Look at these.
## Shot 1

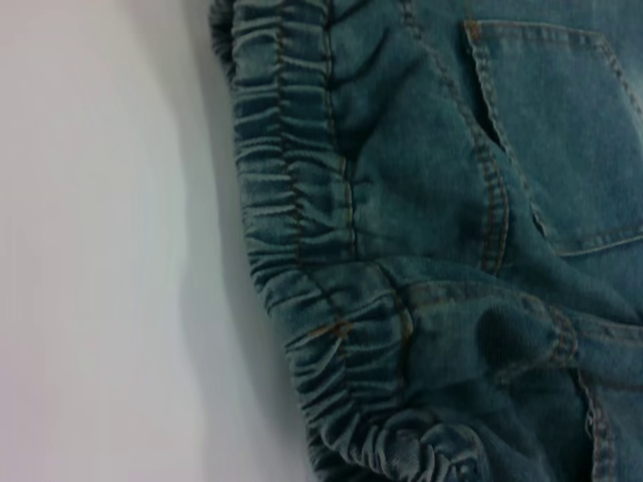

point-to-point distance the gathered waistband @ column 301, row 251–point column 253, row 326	2.9cm
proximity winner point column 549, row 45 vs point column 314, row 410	point column 314, row 410
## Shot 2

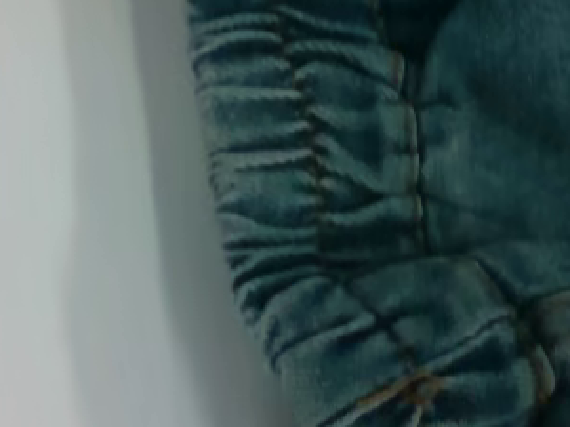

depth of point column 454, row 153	19.9cm
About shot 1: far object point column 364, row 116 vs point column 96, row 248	point column 364, row 116
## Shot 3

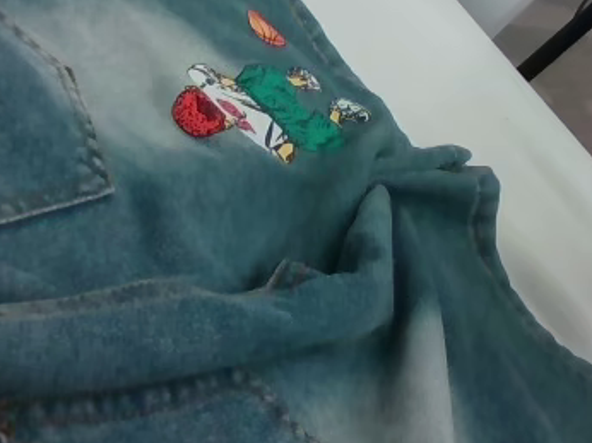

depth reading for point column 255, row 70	44.9cm
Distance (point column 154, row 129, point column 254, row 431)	12.8cm
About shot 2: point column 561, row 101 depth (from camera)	20.8cm
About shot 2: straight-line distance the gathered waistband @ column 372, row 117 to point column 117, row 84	4.3cm
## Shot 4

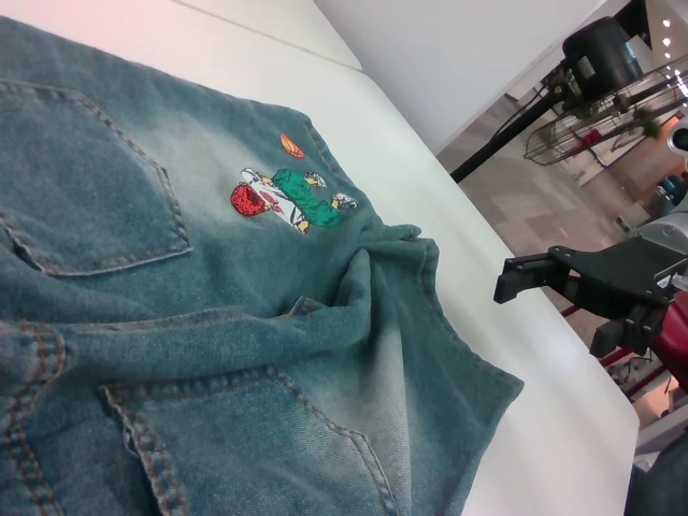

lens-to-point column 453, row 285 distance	65.2cm
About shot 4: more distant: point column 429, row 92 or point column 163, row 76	point column 429, row 92
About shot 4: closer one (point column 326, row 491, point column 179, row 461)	point column 179, row 461
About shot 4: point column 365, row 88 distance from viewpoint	90.6cm
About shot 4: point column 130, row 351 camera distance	20.6cm
